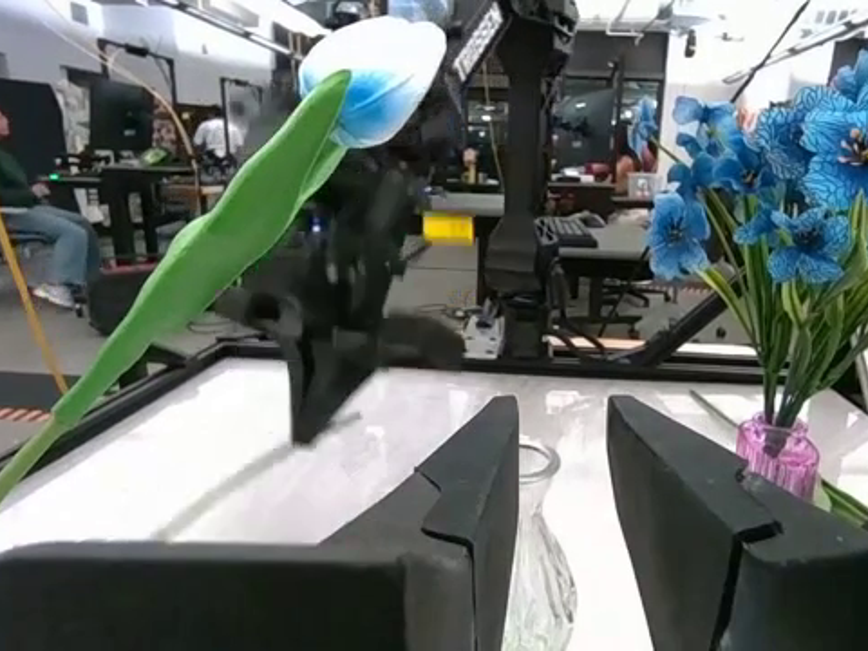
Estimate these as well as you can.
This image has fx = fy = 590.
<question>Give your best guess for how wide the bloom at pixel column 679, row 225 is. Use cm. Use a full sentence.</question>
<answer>The real width of the bloom at pixel column 679, row 225 is roughly 2.6 cm.</answer>
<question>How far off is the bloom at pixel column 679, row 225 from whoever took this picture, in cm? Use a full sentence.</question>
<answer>The depth of the bloom at pixel column 679, row 225 is 25.5 cm.</answer>
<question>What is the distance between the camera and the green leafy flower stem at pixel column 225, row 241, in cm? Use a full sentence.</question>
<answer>The green leafy flower stem at pixel column 225, row 241 is at a depth of 14.7 cm.</answer>
